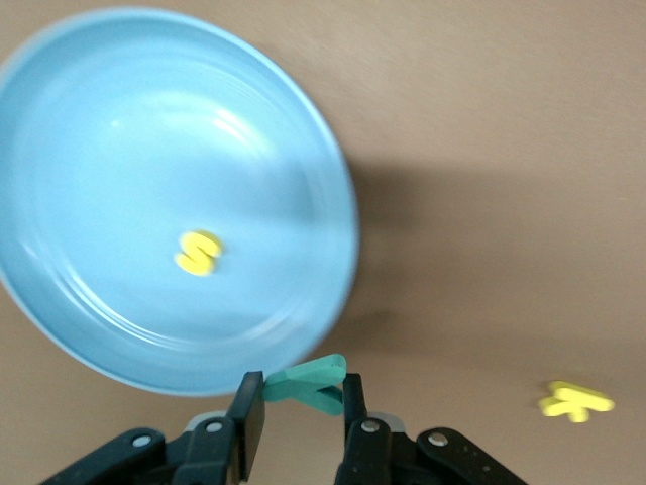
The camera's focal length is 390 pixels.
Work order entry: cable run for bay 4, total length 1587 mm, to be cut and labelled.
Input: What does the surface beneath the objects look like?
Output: A plain tan or brown surface
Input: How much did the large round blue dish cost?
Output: The photo doesn't show what the dish cost, so I can't tell.
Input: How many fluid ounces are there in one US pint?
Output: 16 fluid ounces
Input: between the spot at (194, 371) and the spot at (32, 67) which is further from camera
Output: the spot at (194, 371)
Input: How far is the blue plate at (90, 121) from the spot at (491, 99) in centimeters?
Output: around 20.4 centimetres
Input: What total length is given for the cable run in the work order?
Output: 1587 mm
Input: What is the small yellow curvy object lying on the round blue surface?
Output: A letter S
